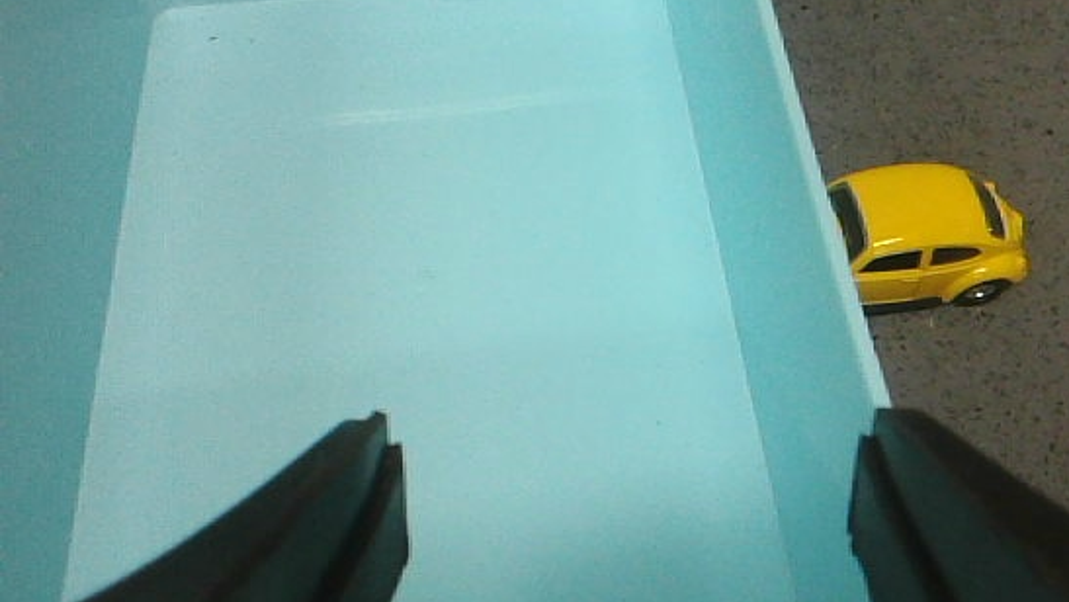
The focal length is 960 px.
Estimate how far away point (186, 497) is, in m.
0.301
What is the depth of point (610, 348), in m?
0.330
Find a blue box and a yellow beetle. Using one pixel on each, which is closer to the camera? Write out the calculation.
Blue box: at (411, 124), depth ≈ 37.8 cm
Yellow beetle: at (931, 235), depth ≈ 31.5 cm
Comparison: 31.5 < 37.8
Answer: yellow beetle
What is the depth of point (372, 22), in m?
0.405
